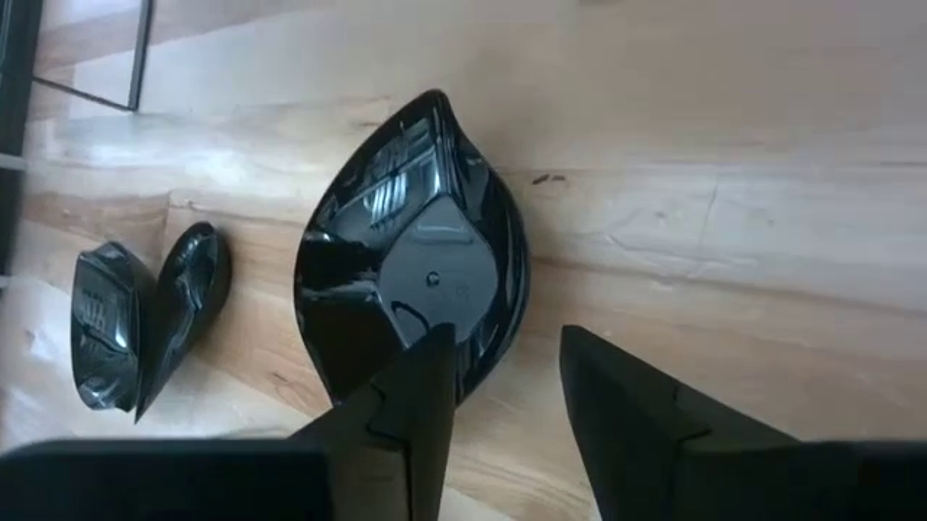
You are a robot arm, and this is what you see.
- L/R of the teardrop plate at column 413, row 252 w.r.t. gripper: Left
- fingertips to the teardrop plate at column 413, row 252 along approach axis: 0.031 m
